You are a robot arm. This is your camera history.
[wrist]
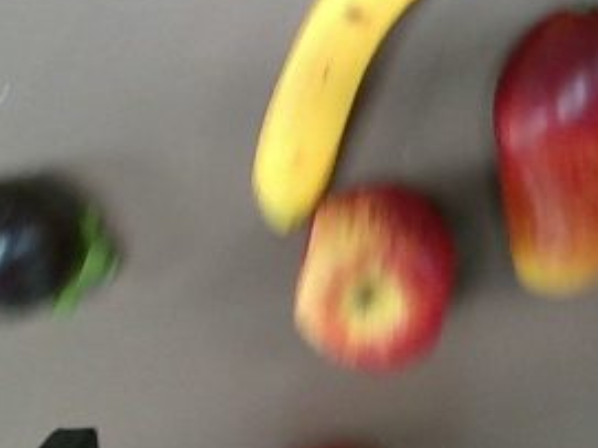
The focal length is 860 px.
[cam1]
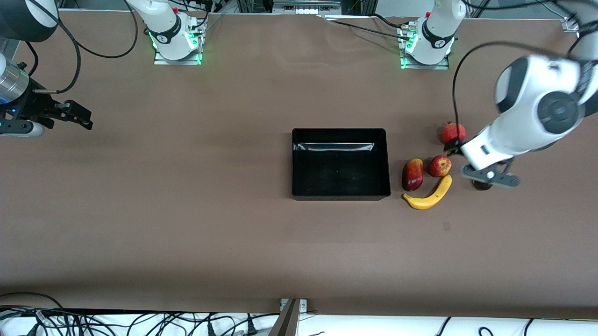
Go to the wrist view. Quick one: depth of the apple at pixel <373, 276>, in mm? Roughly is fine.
346 mm
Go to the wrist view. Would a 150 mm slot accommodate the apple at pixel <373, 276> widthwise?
Yes
